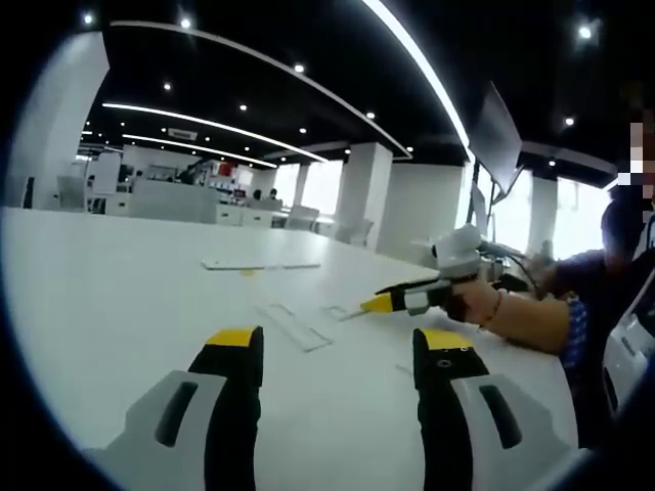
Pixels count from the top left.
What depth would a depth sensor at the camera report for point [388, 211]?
536 centimetres

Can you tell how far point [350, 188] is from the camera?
494 centimetres

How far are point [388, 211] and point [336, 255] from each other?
477 centimetres

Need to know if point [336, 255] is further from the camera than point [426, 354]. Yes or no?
Yes

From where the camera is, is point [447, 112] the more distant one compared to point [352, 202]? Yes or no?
No

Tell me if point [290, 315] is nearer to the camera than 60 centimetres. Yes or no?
Yes

